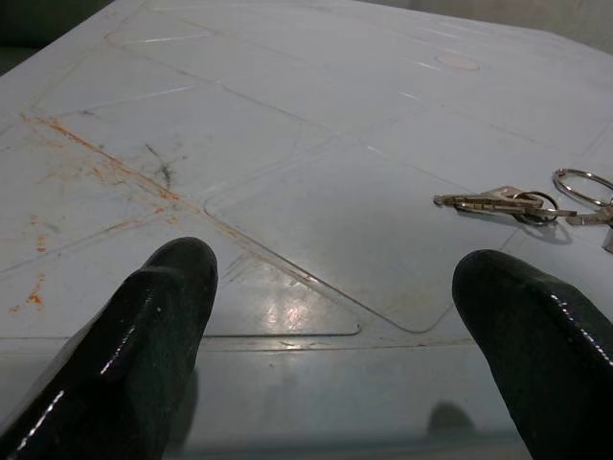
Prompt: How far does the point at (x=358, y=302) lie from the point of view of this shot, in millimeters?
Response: 135 mm.

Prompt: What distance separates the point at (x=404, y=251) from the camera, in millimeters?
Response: 159 mm.

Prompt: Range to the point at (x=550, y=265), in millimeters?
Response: 165 mm.

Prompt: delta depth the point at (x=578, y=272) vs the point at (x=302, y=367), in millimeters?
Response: 53 mm.

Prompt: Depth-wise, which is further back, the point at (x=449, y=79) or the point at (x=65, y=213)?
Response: The point at (x=449, y=79).

